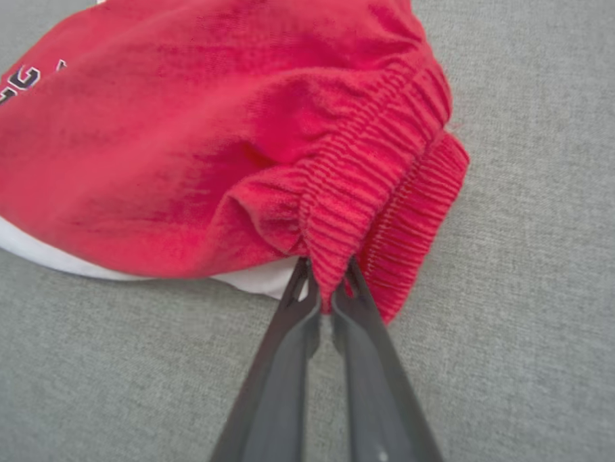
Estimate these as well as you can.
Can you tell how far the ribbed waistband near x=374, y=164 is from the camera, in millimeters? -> 88 mm
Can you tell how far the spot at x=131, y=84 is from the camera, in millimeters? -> 128 mm
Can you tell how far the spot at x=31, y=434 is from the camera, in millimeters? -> 130 mm
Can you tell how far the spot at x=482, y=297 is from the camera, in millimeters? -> 117 mm
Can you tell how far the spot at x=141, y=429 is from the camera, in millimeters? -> 122 mm
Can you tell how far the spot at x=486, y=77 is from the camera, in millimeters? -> 163 mm
